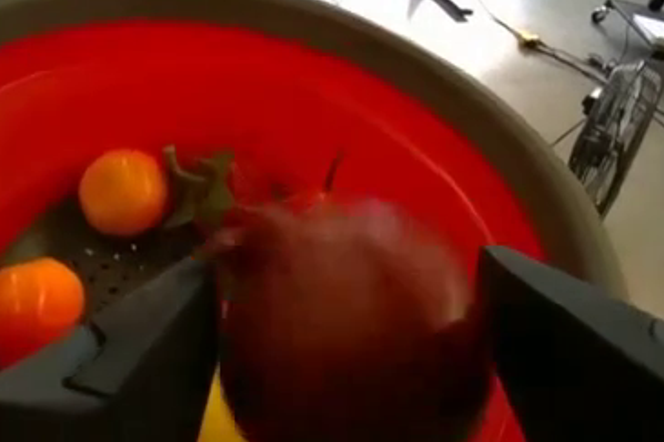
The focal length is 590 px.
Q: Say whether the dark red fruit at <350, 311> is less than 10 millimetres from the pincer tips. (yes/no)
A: No.
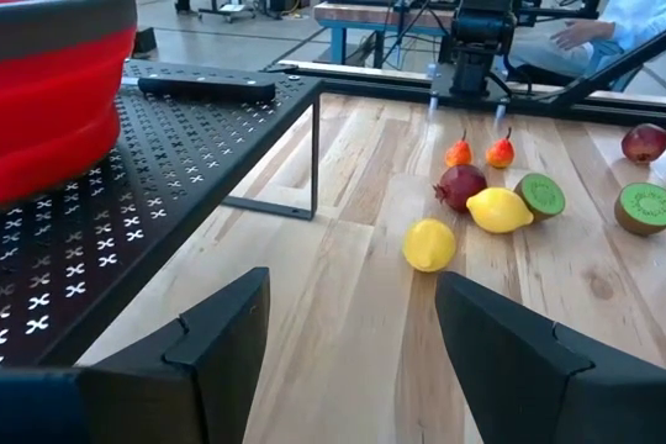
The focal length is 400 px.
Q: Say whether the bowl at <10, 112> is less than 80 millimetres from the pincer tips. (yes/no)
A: No.
